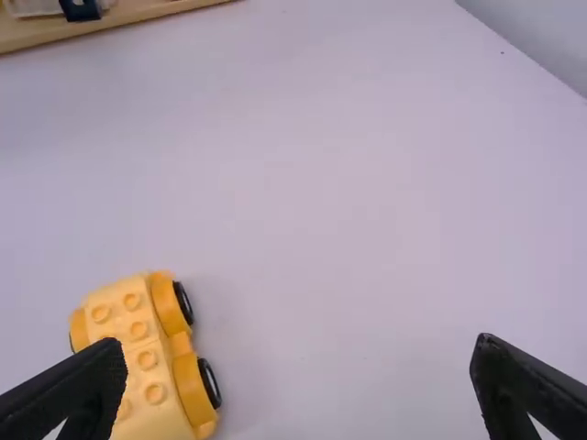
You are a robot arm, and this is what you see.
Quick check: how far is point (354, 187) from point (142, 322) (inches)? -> 6.8 in
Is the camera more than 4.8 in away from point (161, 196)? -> yes
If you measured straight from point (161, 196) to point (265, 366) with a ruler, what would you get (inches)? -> 5.7 in
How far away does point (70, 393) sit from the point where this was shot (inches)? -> 2.9 in
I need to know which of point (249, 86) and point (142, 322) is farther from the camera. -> point (249, 86)
